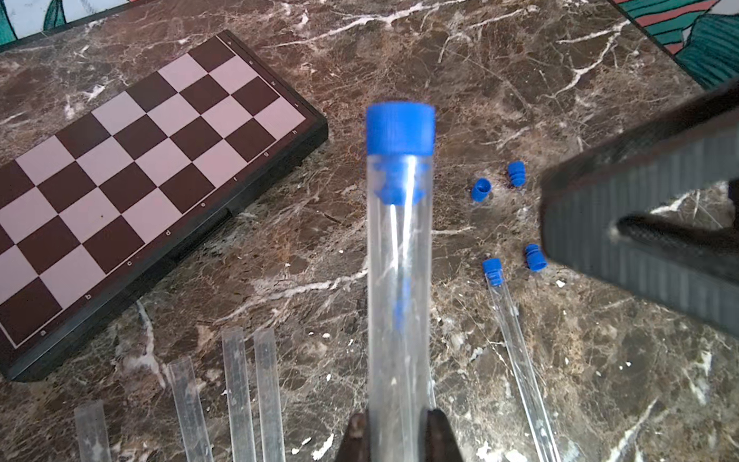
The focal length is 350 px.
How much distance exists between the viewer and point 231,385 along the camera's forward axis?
269 millimetres

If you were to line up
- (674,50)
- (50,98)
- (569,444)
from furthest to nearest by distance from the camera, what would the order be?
(674,50) > (50,98) > (569,444)

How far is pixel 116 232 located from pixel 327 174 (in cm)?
17.0

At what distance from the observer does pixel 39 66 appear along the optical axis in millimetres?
365

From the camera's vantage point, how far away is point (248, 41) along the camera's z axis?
392 millimetres

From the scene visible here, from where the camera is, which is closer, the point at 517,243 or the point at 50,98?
the point at 517,243

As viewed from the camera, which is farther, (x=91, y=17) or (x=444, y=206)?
(x=91, y=17)

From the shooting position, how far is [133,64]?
37.2 cm

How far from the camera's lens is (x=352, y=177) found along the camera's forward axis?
34.0 cm

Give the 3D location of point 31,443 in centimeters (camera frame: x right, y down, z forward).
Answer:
(-22.7, 13.4, 25.5)

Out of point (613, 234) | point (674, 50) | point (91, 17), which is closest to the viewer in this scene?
point (613, 234)

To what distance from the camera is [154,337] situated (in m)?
0.282

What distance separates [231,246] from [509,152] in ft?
0.921

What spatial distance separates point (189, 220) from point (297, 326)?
0.376 feet

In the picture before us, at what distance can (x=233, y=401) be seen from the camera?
0.267 m

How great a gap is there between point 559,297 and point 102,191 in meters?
0.387

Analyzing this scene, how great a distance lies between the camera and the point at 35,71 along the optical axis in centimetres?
36.3

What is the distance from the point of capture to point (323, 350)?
28.4 cm

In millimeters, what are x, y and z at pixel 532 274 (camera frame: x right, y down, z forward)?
(148, 37, 314)

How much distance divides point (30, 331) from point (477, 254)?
334 mm

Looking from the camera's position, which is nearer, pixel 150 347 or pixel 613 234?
pixel 613 234

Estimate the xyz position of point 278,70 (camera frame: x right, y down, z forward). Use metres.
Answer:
(-0.095, -0.159, 0.380)

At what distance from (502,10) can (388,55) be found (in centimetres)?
16.9
